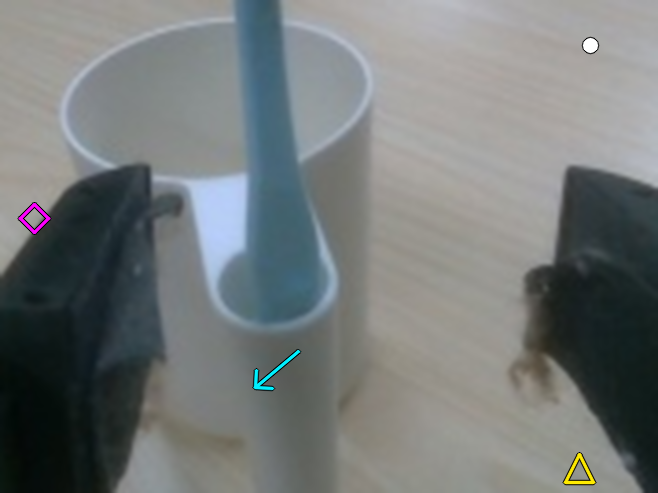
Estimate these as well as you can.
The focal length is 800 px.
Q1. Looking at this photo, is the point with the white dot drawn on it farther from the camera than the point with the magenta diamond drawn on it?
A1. Yes

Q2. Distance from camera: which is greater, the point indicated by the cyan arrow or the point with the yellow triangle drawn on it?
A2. Between the point with the yellow triangle drawn on it and the point indicated by the cyan arrow, the one that lies farther from the camera is the point with the yellow triangle drawn on it.

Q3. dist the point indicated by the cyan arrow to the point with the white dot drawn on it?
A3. The segment joining the point indicated by the cyan arrow and the point with the white dot drawn on it has a length of 299 mm.

